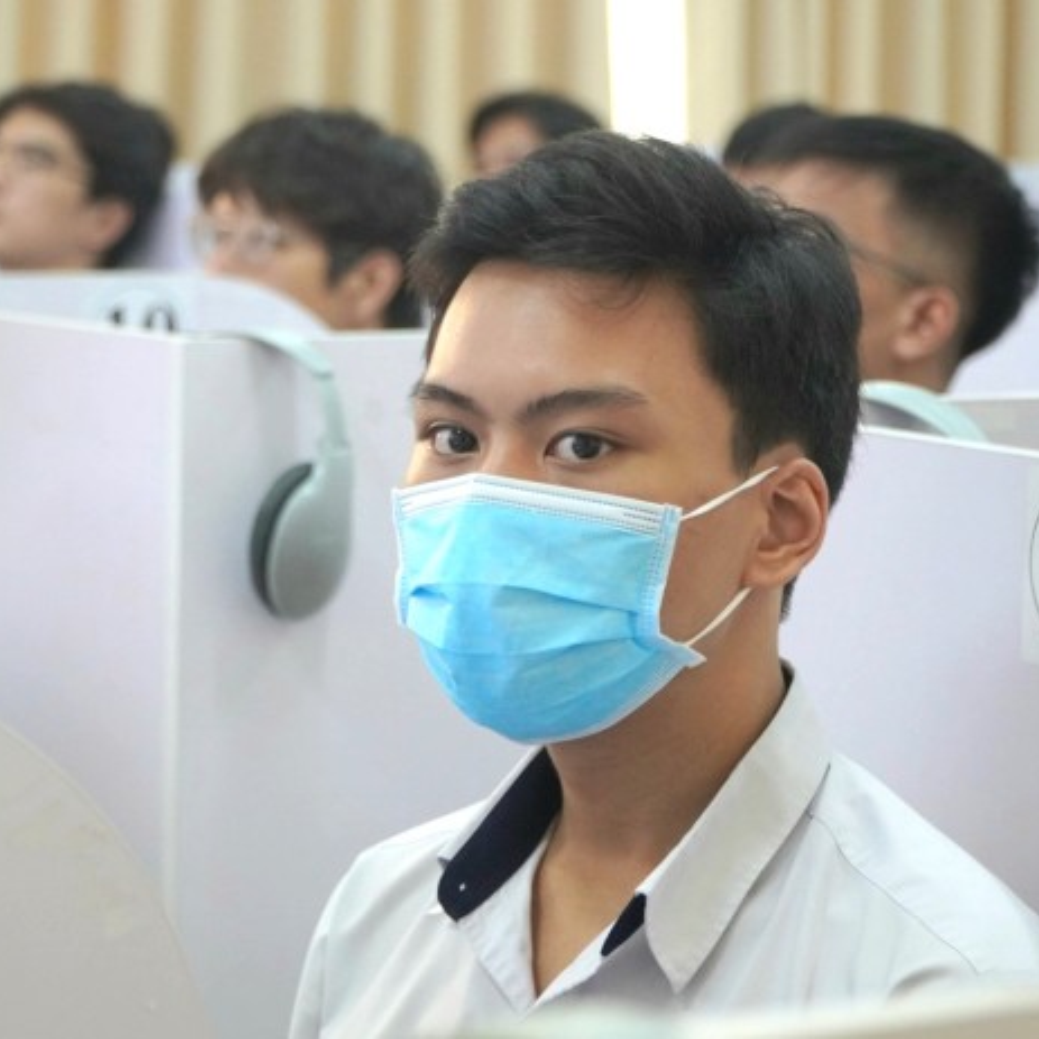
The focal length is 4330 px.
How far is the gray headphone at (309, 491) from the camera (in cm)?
273.4
